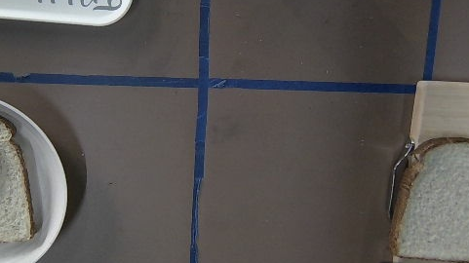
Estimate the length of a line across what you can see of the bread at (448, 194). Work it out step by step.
Real size ~ 13.4 cm
Edges: (435, 259), (460, 137)
Size in pixels = sqrt((460 - 435)**2 + (259 - 137)**2) = 125 px
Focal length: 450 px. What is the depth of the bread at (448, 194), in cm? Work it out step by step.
Depth = focal length * real size / size in pixels = 450 * 13.4 / 125 = 48.2 cm
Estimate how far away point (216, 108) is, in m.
0.467
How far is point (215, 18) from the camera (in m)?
0.451
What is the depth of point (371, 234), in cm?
50.3
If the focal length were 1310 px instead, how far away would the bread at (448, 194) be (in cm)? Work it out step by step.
Depth = focal length * real size / size in pixels = 1310 * 13.4 / 125 = 140.4 cm
